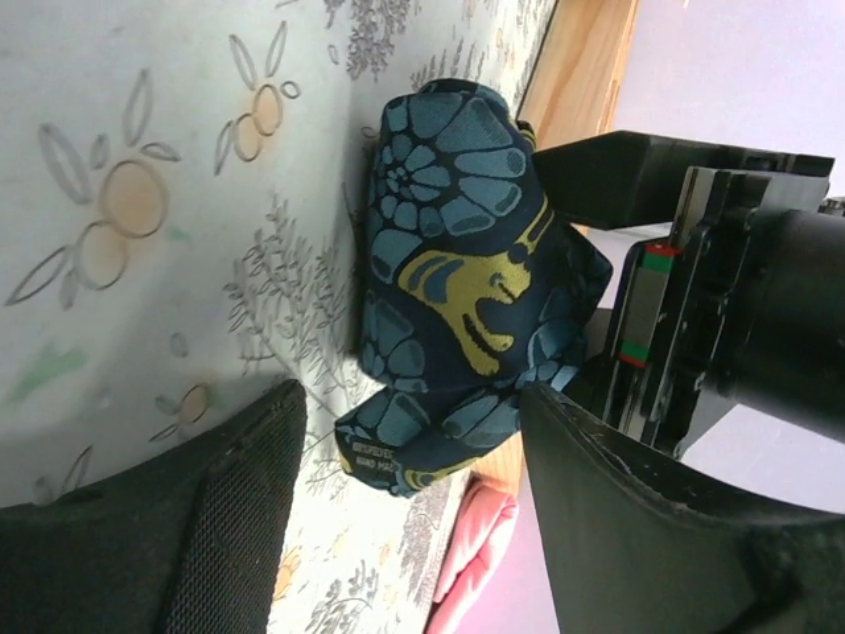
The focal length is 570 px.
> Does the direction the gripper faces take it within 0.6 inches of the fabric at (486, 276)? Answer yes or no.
no
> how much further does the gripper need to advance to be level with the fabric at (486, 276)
It's 0.7 inches.
